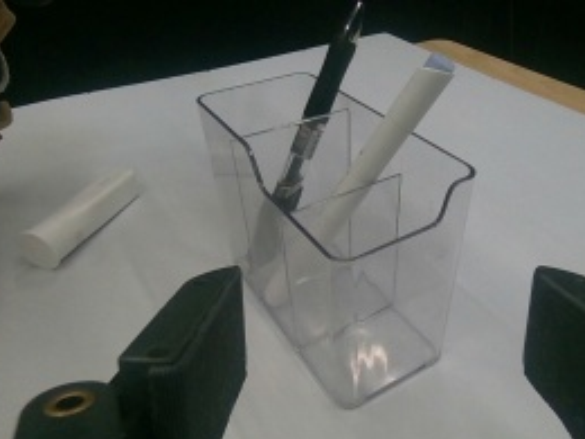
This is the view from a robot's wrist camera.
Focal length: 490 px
1. I'd like to know the width of the smooth white tube at 52,239. [inches]
0.9
2. Estimate the physical length of the smooth white tube at 52,239 from the picture. [inches]
3.5
3. Of the smooth white tube at 52,239 and the black pen at 340,52, which is a longer way from the camera?
smooth white tube
